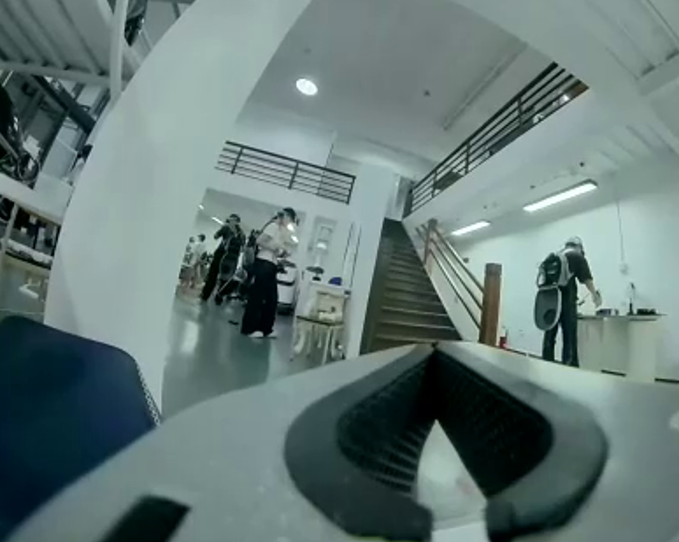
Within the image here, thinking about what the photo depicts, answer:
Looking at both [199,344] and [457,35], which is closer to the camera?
[199,344]

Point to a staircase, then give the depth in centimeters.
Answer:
[402,290], 371.4 centimeters

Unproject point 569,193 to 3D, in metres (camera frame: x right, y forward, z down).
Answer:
(2.638, 2.223, -0.823)

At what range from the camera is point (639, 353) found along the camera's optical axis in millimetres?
1430

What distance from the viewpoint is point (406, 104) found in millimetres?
5475

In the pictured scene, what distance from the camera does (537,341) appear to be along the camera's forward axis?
122.26 inches

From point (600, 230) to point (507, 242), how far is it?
174.6 centimetres

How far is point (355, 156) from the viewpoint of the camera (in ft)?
21.551

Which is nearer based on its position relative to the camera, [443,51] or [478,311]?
[478,311]

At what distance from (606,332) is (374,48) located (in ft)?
20.224

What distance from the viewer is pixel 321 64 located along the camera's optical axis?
194.24 inches

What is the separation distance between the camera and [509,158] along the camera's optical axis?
256.0cm

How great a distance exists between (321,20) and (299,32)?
0.636m

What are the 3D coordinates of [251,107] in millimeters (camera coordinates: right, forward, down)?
(-2538, 6318, -4101)

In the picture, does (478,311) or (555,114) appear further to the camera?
(478,311)

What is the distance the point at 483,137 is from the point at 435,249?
2.116m

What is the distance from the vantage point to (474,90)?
436.3 cm

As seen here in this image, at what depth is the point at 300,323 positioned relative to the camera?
110.75 inches
